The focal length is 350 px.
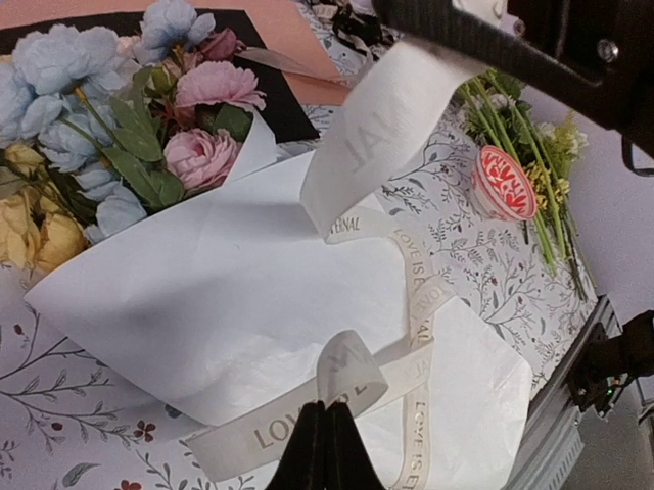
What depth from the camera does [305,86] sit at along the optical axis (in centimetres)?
40.3

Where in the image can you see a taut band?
(383,133)

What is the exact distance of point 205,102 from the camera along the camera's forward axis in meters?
0.22

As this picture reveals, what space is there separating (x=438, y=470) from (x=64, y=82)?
385 mm

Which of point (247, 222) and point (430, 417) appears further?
point (430, 417)

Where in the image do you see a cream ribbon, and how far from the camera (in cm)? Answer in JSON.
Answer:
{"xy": [413, 306], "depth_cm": 28.5}

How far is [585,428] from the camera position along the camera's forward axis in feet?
1.19

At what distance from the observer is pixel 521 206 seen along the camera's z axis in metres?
0.43

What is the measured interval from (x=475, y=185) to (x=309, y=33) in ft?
1.10

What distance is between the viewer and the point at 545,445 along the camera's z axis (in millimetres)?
318

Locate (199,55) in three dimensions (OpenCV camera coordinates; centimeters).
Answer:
(-10.6, -15.8, 25.7)

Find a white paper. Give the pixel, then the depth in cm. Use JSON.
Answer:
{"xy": [194, 296], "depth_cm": 20.0}

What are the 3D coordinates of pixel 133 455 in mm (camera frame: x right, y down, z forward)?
(-125, 141, 174)

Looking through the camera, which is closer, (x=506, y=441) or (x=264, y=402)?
(x=264, y=402)

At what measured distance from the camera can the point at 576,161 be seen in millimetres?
562

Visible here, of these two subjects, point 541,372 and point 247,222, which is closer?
point 247,222

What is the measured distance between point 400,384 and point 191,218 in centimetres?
19.6

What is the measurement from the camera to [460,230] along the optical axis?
409 mm

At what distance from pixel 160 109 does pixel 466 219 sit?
370mm

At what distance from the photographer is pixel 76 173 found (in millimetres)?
181
